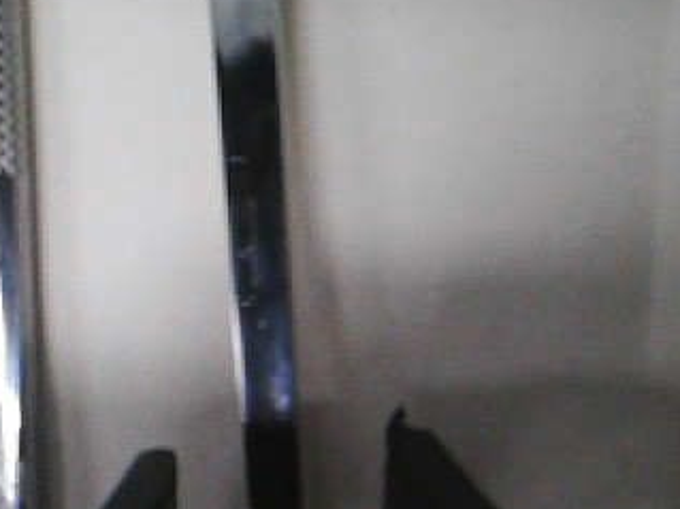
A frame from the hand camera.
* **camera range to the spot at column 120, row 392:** 13.2 centimeters.
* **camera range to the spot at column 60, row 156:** 12.9 centimeters.
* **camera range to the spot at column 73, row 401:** 13.3 centimeters.
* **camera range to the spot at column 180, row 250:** 12.9 centimeters.
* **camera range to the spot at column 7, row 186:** 12.9 centimeters.
